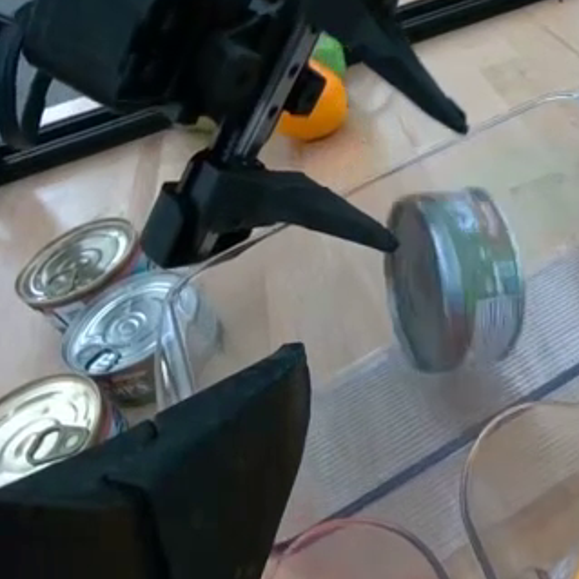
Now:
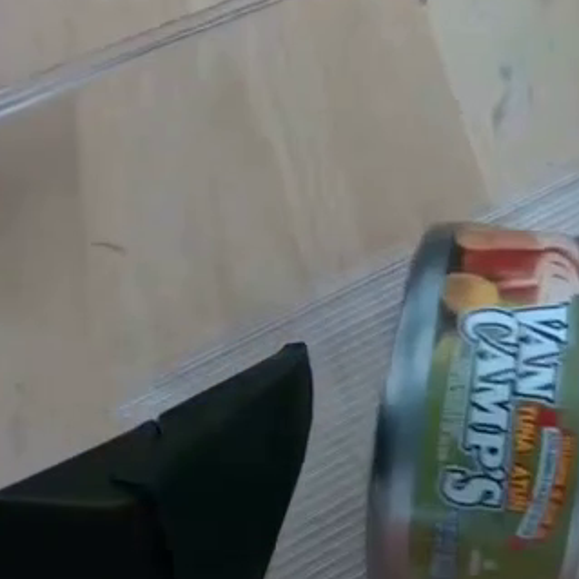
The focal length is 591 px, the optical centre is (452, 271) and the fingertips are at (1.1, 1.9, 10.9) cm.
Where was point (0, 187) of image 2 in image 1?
[230, 330]
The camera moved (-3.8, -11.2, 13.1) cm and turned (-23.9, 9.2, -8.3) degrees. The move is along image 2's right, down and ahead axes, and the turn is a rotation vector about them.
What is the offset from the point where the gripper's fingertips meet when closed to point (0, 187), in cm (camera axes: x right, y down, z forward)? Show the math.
Match in image 1: (230, 330)
Lens distortion: small
Corrected for the turn = (230, 330) rotated by (23.9, -9.2, 8.3) degrees = (107, 25)
Shift in y = 25 − 187 = -162 px
Pixels from centre = 25 − 271 = -246 px
Depth = (focal length × move down − pixels from centre × move ahead) / shift = (591 × (-11.2) − (-246) × 13.1) / (-162) = (-6619.2 − (-3222.6)) / (-162) = -3396.6 / (-162) = 21.0 cm
Right of the camera ≈ -16.3 cm
Down from the camera ≈ -3.0 cm
From the fingertips = (right, down, depth) − fingertips = (-16.3, -3.0, 21.0) − (1.1, 1.9, 10.9) = (-17.4, -4.9, 10.1) cm
Is that point where the fingertips would close? no
